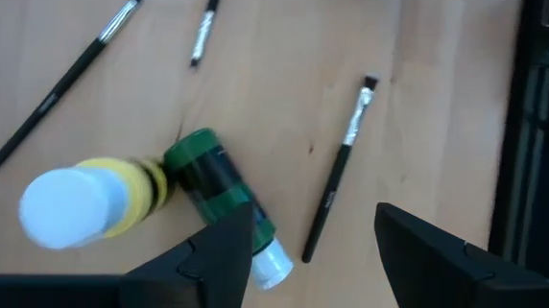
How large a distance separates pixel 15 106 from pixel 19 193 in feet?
0.18

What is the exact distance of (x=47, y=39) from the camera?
0.644 ft

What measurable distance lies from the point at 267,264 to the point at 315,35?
0.496 ft

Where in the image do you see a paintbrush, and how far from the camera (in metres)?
(339, 173), 0.206 metres

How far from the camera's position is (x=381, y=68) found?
0.704ft

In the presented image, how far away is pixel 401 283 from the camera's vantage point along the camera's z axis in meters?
0.08

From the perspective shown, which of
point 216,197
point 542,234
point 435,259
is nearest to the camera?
point 435,259

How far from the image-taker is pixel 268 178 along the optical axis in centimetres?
20.8

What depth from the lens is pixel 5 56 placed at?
0.20 metres

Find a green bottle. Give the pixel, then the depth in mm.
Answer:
(221, 201), 174 mm

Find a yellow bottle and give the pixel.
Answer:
(91, 201)

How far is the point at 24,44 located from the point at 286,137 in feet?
0.56

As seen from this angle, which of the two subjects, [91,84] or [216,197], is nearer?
[216,197]

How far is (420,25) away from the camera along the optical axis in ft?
0.71

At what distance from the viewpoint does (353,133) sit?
0.682 ft

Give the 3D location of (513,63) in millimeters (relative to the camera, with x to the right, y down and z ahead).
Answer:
(180, -68, 227)

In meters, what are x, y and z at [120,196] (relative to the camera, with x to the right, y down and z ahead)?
(-0.057, 0.016, 0.117)

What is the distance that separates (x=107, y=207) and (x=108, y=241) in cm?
11.1

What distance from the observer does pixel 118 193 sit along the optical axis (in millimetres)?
117
